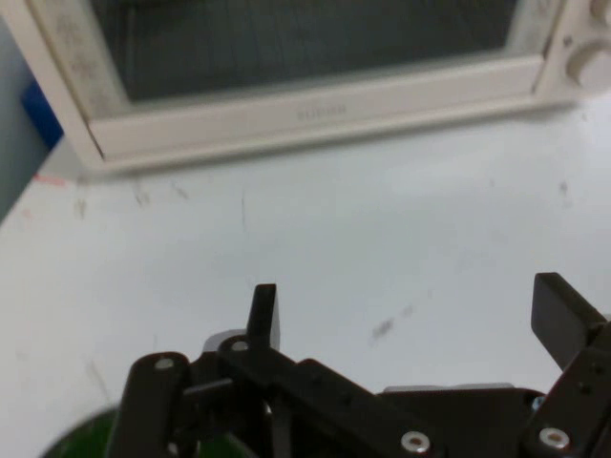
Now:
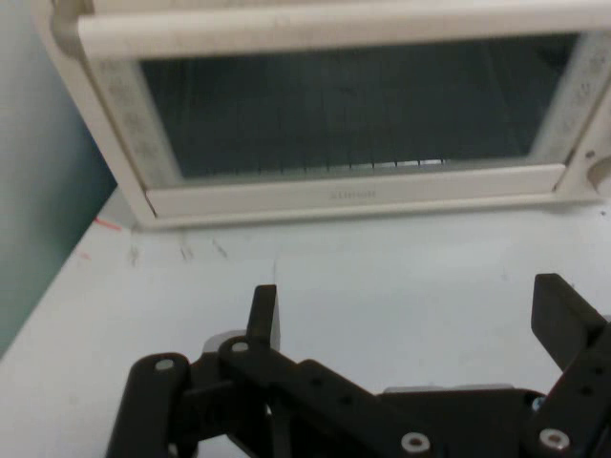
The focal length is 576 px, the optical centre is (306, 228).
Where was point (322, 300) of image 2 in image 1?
[300, 228]
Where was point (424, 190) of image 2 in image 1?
[397, 102]
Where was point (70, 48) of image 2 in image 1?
out of view
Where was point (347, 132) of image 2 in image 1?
[307, 53]
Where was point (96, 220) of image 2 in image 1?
[36, 177]
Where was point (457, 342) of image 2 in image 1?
[453, 252]
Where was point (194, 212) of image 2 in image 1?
[146, 148]
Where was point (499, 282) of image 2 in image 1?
[489, 190]
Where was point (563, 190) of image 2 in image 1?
[543, 90]
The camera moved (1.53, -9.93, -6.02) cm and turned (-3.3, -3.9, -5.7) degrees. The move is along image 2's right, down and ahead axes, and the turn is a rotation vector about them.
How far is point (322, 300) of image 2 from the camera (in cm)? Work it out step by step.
Same point in image 1: (300, 228)
Lens distortion: small
Without the rotation = (300, 228) rotated by (3.3, 3.9, 5.7) degrees = (341, 196)
Disparity in y = 196 - 300 = -104 px
Pixels from centre = 196 - 228 = -32 px
Depth = (focal length * move down - pixels from centre * move ahead) / disparity = (576 * (-9.93) - (-32) * (-6.02)) / (-104) = (-5719.68 - 192.64) / (-104) = -5912.32 / (-104) = 56.8 cm
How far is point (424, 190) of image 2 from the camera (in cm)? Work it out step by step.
Same point in image 1: (397, 102)
Lens distortion: small
Without the rotation = (397, 102) rotated by (3.3, 3.9, 5.7) degrees = (453, 77)
Disparity in y = 77 - 190 = -113 px
Pixels from centre = 77 - 228 = -151 px
Depth = (focal length * move down - pixels from centre * move ahead) / disparity = (576 * (-9.93) - (-151) * (-6.02)) / (-113) = (-5719.68 - 909.02) / (-113) = -6628.7 / (-113) = 58.7 cm
